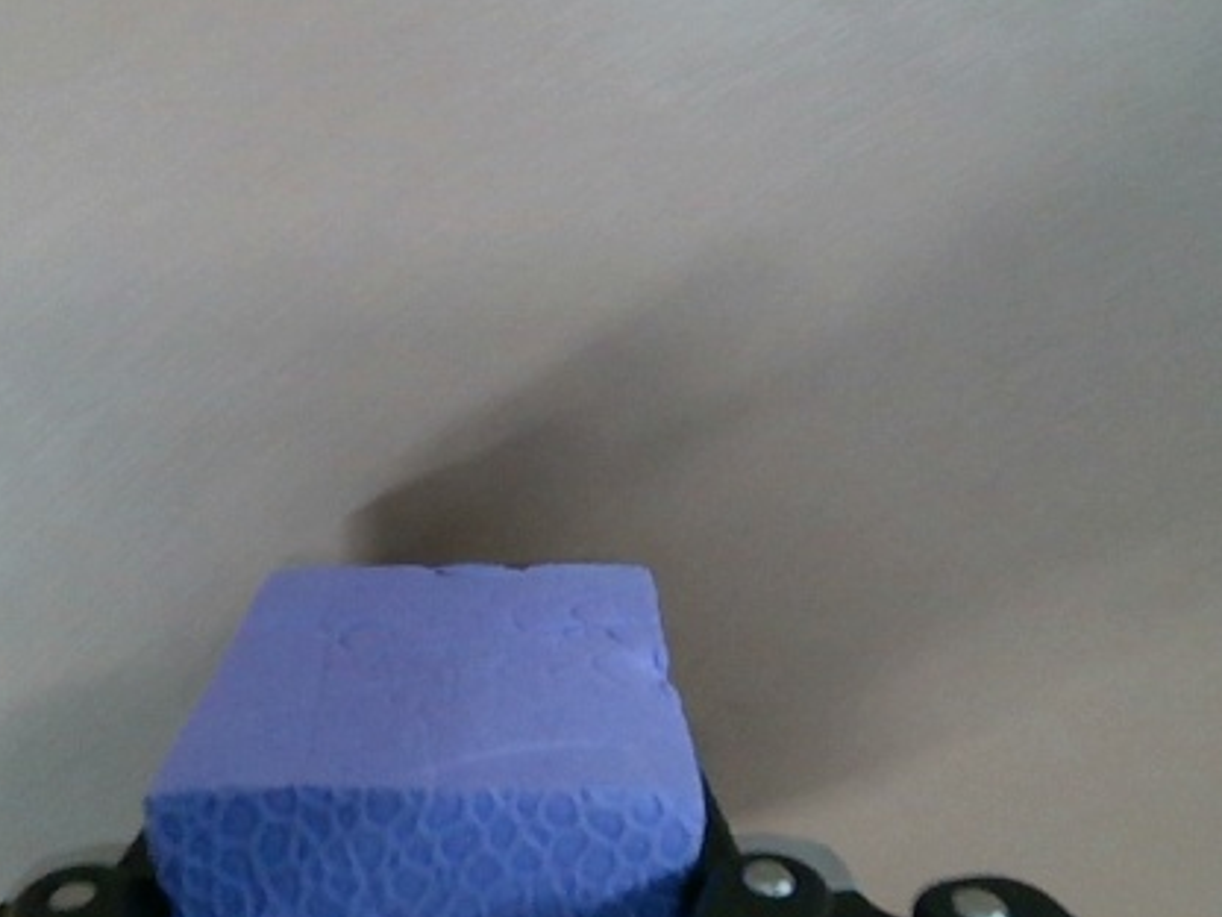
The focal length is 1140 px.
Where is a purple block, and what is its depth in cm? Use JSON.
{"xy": [430, 812], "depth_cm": 11.6}
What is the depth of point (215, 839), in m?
0.117
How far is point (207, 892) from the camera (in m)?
0.117
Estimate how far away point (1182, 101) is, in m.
0.172
